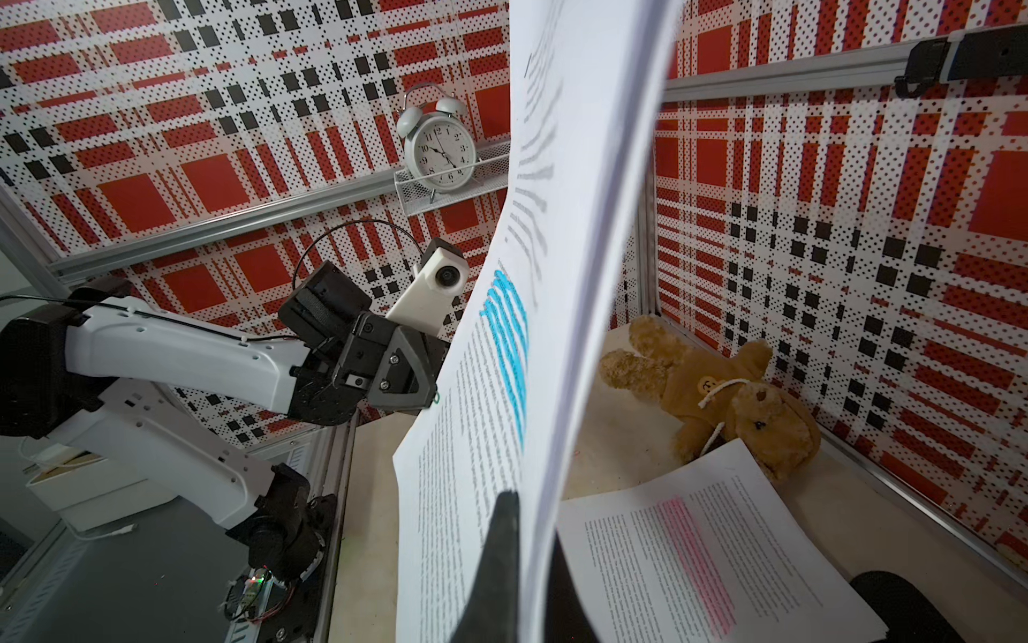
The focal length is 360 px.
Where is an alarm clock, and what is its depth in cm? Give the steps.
Location: (440, 155)
Opposite edges: (404, 144), (466, 129)
Size in pixels = √((466 - 404)² + (144 - 129)²) = 64 px
Physical size ≈ 10.1 cm
Depth = focal length × physical size / size in pixels = 360 × 10.1 / 64 = 56.8 cm
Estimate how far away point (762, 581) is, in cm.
39.8
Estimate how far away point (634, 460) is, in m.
0.57
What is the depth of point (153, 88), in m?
0.51
